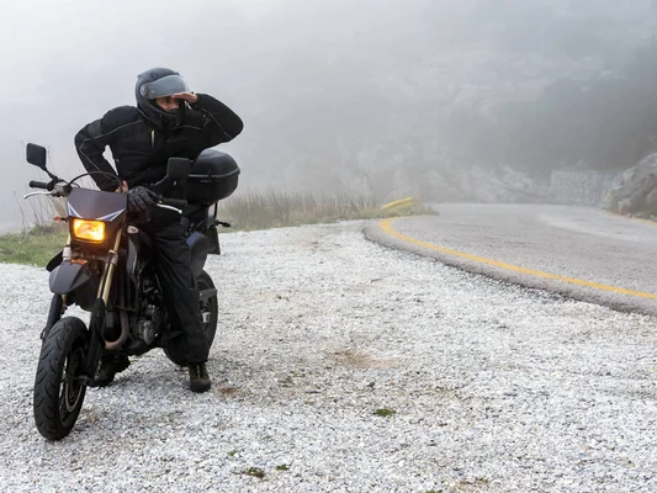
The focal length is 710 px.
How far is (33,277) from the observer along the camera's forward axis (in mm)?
7875

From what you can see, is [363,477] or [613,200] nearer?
[363,477]

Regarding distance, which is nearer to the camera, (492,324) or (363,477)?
(363,477)

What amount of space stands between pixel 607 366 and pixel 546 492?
185 centimetres

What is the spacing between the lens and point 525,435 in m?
3.18

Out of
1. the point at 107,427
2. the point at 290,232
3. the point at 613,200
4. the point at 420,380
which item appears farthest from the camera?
the point at 613,200

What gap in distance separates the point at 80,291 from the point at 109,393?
70cm

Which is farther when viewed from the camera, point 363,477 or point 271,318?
point 271,318

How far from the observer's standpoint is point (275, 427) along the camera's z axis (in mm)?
3328

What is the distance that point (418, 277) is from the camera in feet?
24.8

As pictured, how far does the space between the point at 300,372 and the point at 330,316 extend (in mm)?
1637

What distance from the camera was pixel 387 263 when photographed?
28.4 ft

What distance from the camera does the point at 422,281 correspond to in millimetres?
7353

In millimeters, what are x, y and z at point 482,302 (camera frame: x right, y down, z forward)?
(1358, 495, 6291)

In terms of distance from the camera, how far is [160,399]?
149 inches

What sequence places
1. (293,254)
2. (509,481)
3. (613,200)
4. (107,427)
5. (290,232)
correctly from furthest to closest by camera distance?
1. (613,200)
2. (290,232)
3. (293,254)
4. (107,427)
5. (509,481)

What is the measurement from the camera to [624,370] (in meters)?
4.17

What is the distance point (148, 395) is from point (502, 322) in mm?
2874

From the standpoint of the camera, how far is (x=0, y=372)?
423cm

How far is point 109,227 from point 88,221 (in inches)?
4.0

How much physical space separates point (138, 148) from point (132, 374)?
1376mm

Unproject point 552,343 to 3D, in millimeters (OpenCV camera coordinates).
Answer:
(1529, 660, 4866)

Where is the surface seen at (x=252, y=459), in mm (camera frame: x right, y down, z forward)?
(-317, 882, 2950)
